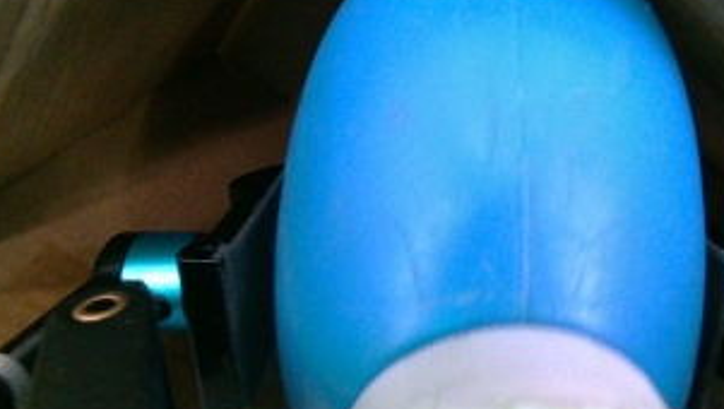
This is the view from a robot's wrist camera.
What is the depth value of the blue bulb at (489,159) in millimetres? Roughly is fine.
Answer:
61 mm
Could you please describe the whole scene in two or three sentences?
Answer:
A smooth, rounded blue object with a visible seam and a white part at its lower end fills much of the view. Dark gripper parts sit on either side of it, with a shiny teal piece and a copper-coloured ring on the left. The background is brown and partly in shadow.
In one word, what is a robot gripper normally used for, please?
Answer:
Grasping
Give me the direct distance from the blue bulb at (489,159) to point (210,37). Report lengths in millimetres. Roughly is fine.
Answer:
146 mm
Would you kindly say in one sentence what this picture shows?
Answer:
It shows a close-up of a smooth blue object with a white end between the dark parts of a gripper, against a brown background.
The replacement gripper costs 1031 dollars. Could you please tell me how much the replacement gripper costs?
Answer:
1031 dollars
